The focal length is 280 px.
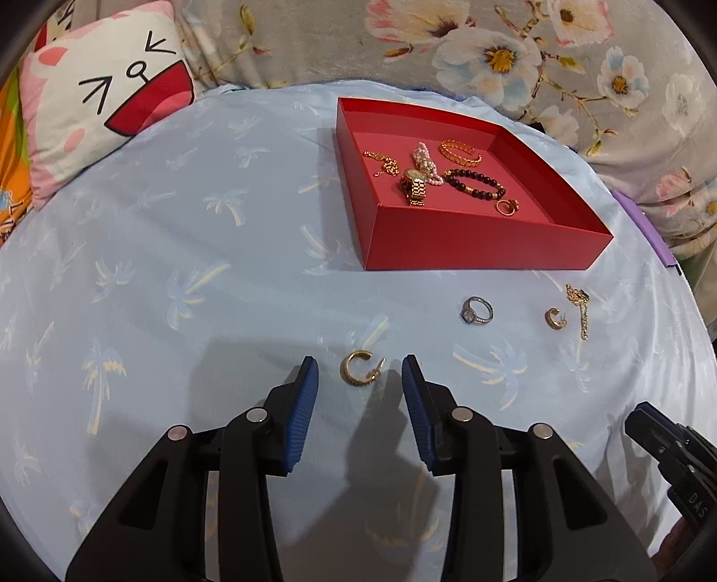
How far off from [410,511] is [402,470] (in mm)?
21

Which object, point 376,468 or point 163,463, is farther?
point 376,468

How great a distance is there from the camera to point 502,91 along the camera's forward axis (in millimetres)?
395

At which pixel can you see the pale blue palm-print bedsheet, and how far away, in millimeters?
(179,278), 147 millimeters

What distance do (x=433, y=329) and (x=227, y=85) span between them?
23.08 inches

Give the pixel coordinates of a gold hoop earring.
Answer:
[359, 368]

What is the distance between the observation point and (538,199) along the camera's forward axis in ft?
0.894

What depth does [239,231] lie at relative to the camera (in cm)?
17.9

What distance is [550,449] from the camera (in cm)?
5.4

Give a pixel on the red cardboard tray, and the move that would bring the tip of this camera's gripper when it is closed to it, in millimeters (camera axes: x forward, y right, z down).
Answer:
(470, 242), offset (29, 69, -65)

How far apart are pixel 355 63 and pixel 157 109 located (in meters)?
0.365

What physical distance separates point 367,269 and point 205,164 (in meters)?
0.214

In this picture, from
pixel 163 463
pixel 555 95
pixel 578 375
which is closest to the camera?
pixel 163 463

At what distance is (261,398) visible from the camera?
115 millimetres

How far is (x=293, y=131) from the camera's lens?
291mm

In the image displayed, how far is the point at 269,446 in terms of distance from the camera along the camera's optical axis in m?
0.067

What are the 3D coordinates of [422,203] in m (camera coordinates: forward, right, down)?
(0.219, 0.053, -0.073)

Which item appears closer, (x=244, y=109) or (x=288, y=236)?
(x=288, y=236)

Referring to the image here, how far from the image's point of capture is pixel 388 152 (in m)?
0.281

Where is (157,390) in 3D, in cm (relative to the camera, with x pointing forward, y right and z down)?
(10.5, -10.1, 5.0)
